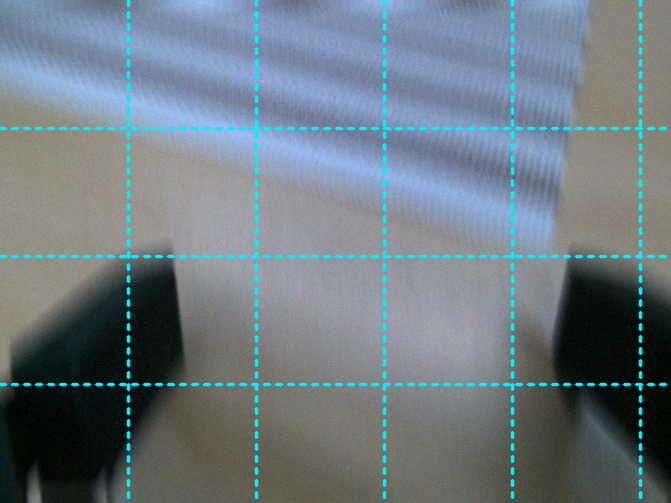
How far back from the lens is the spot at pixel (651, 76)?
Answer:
0.147 metres
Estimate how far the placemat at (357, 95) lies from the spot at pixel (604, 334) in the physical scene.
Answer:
0.095 metres
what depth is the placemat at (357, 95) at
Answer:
0.139 metres
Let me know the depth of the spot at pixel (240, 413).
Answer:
0.095 metres
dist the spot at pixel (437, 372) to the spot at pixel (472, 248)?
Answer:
0.033 metres
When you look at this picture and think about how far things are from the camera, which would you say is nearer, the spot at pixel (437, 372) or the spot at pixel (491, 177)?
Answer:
the spot at pixel (437, 372)
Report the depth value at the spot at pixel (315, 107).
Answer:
0.136 metres
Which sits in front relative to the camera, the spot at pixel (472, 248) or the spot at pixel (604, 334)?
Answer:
the spot at pixel (604, 334)
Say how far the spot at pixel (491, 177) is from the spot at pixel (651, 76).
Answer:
0.072 metres
